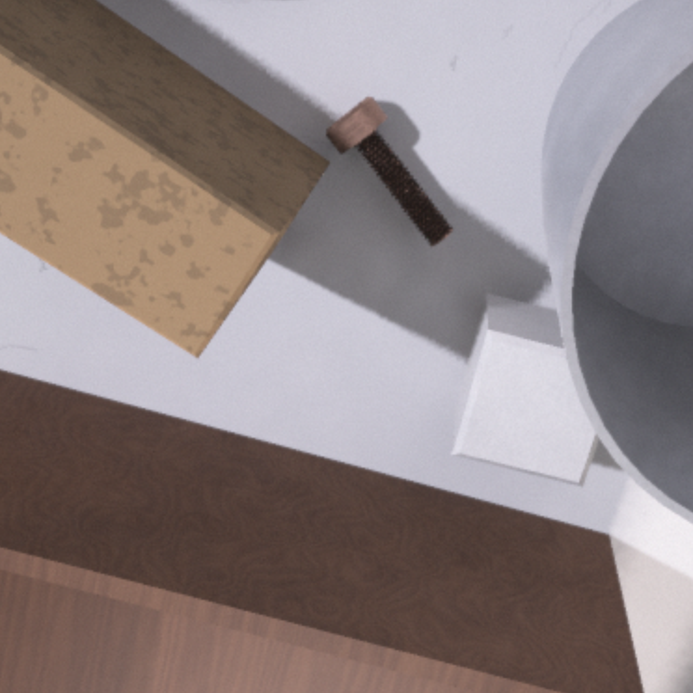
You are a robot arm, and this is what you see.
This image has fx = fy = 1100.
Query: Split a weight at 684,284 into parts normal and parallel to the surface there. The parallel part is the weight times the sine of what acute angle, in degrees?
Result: about 0 deg
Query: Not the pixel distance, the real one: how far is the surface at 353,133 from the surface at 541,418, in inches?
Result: about 2.5 inches
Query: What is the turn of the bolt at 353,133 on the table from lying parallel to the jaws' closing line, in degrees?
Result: about 52 deg
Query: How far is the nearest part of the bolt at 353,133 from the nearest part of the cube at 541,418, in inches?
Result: about 0.6 inches
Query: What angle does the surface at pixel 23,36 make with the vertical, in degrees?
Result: about 0 deg
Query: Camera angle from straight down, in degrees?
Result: about 20 deg
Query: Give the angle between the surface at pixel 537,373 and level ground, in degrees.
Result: about 0 deg
